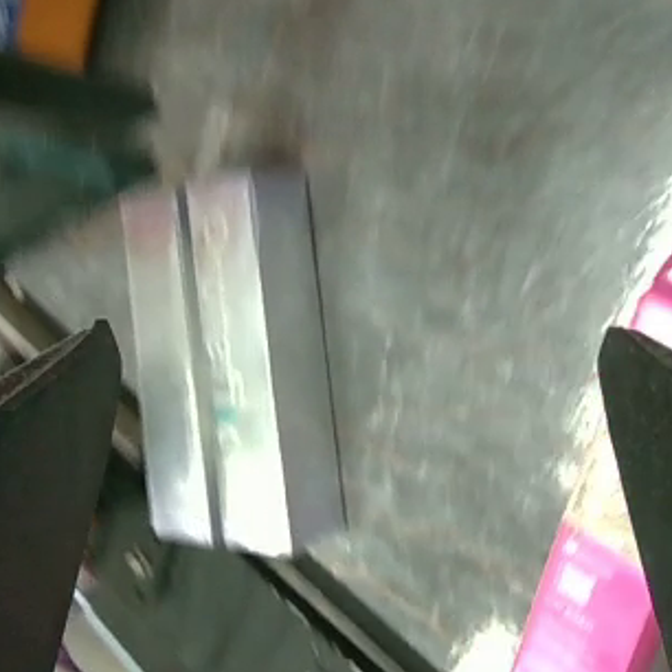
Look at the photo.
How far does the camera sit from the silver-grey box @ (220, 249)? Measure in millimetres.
Close to 396 mm.

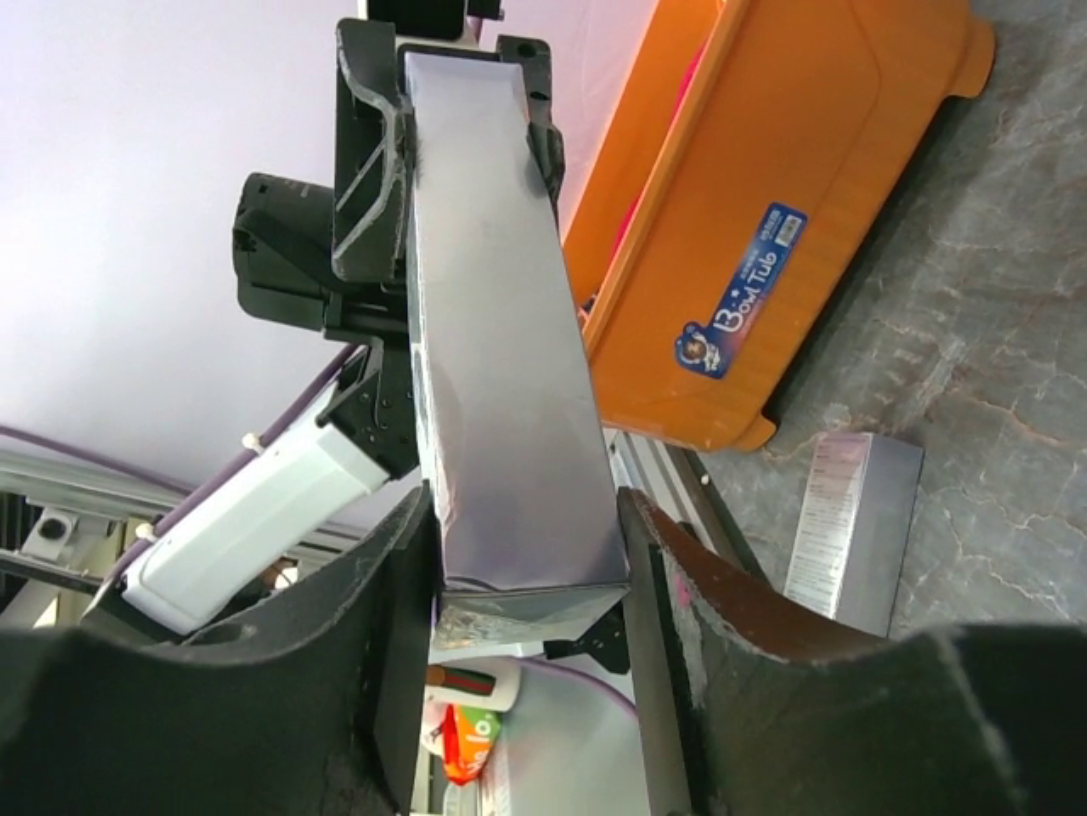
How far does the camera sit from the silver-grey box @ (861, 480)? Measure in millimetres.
Close to 354 mm.

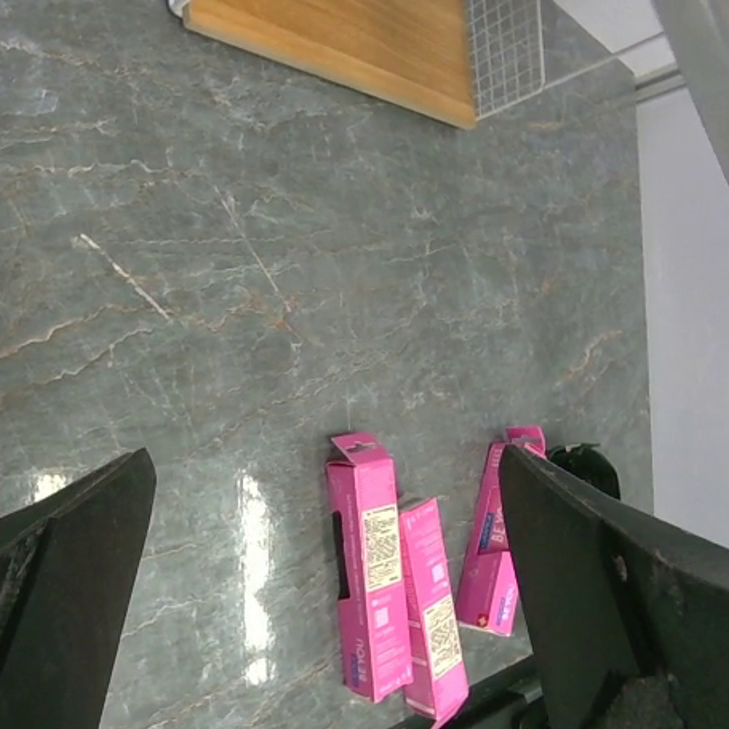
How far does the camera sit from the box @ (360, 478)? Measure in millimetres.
Close to 415 mm.

